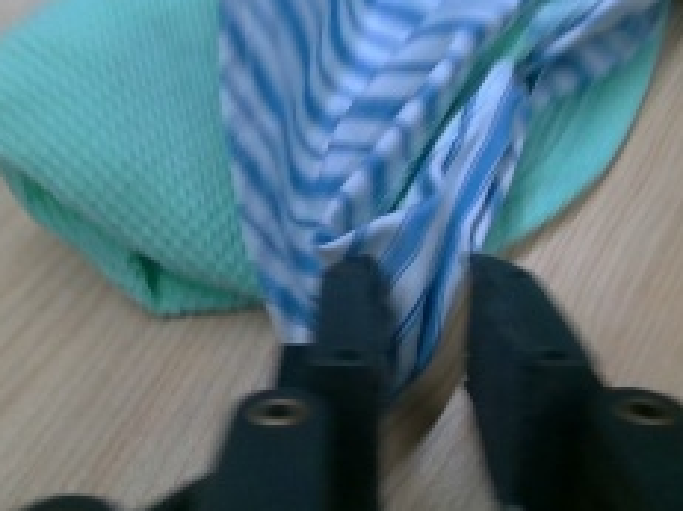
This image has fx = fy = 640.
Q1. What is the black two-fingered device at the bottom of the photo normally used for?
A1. It is used for gripping and picking up objects.

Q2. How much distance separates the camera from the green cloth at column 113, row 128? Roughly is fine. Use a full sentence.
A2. The z-distance from the camera to the green cloth at column 113, row 128 is 136 mm.

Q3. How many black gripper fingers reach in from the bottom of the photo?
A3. There are two gripper fingers.

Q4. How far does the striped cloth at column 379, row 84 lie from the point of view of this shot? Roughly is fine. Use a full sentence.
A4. The striped cloth at column 379, row 84 lies at roughly 133 mm from the camera.

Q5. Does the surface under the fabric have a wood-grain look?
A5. Yes, it does.

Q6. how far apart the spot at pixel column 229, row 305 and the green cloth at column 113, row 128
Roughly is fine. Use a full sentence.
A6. A straight line from the spot at pixel column 229, row 305 to the green cloth at column 113, row 128 would be 44 mm long.

